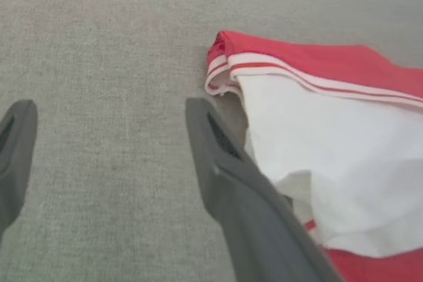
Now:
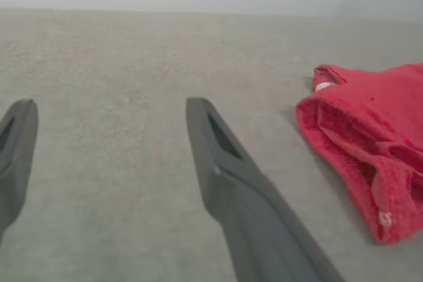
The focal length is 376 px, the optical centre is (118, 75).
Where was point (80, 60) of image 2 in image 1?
[248, 5]
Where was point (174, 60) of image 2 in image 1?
[330, 17]
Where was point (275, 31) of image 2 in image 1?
out of view
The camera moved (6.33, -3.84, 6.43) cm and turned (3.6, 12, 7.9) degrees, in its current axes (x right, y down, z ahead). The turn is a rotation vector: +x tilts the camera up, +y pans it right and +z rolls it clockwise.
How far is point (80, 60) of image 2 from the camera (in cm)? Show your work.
In image 1: (248, 5)
Lens distortion: small
Without the rotation = (248, 5) rotated by (-3.6, -12, -7.9) degrees = (155, 21)
Disparity in x = 155 - 80 = 75 px
Pixels from centre = 155 - 118 = 37 px
Depth = (focal length × move right - pixels from centre × move ahead) / disparity = (376 × 6.33 - 37 × 6.43) / 75 = (2380.08 - 237.91) / 75 = 2142.17 / 75 = 28.6 cm
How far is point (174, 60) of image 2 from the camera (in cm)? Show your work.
In image 1: (330, 17)
Lens distortion: small
Without the rotation = (330, 17) rotated by (-3.6, -12, -7.9) degrees = (228, 24)
Disparity in x = 228 - 174 = 54 px
Pixels from centre = 228 - 118 = 110 px
Depth = (focal length × move right - pixels from centre × move ahead) / disparity = (376 × 6.33 - 110 × 6.43) / 54 = (2380.08 - 707.3) / 54 = 1672.78 / 54 = 31.0 cm
